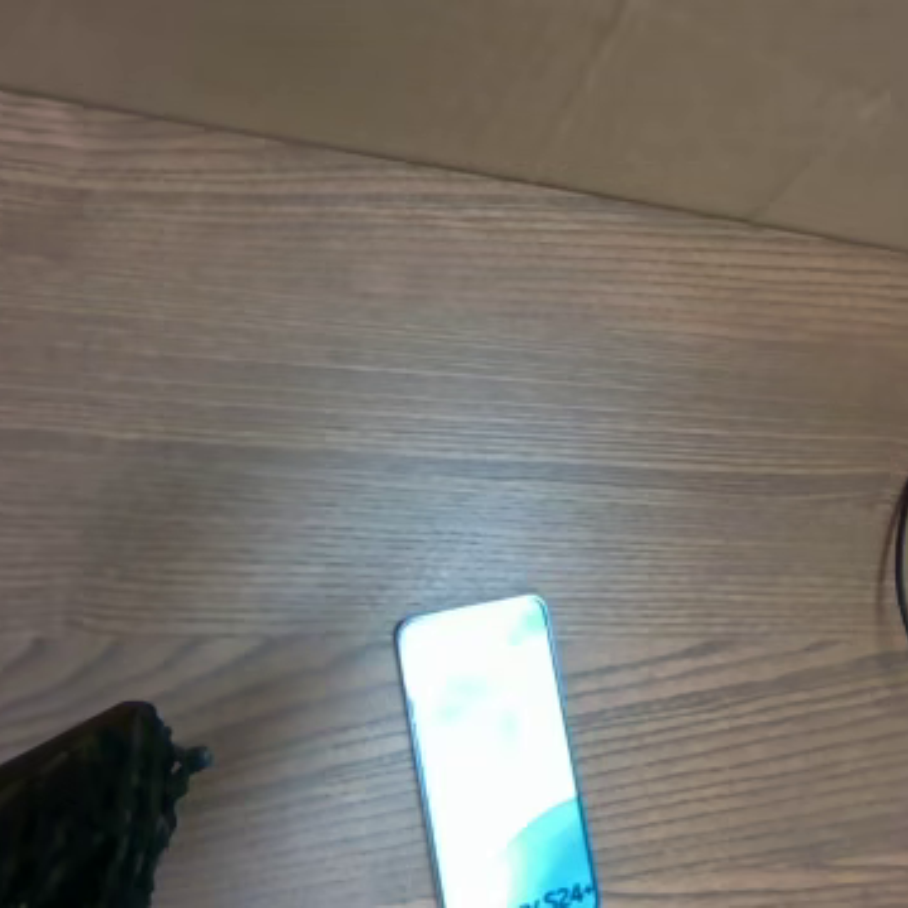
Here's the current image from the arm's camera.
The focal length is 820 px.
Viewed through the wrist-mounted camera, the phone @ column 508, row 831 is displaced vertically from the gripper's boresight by 0.259 m down.
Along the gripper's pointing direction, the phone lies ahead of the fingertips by 0.200 m.
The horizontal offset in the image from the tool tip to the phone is 0.029 m left.
